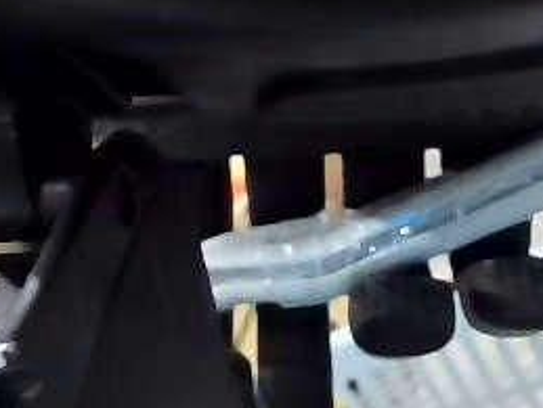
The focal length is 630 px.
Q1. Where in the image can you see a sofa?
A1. no sofa visible

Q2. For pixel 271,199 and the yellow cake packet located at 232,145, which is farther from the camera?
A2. no yellow cake packet visible

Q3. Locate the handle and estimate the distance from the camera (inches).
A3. 491,199, 3.6 in

